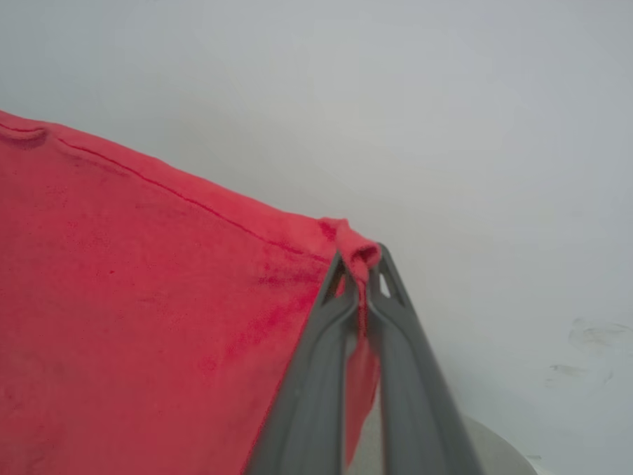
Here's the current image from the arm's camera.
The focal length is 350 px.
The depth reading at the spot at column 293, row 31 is 398 millimeters.
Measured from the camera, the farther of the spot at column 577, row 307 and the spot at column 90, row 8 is the spot at column 90, row 8.
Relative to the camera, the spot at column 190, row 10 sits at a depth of 440 millimeters.
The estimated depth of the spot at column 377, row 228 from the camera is 492 millimeters.
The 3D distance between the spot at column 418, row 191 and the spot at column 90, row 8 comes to 531 millimeters.
